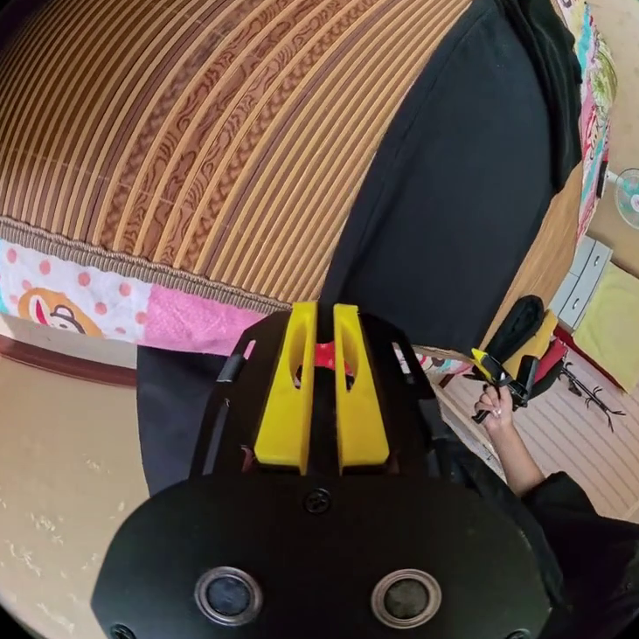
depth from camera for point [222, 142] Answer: ~0.108 m
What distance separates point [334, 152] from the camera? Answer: ~0.140 m
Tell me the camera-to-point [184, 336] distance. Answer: ~0.155 m
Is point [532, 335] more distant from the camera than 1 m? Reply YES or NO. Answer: NO
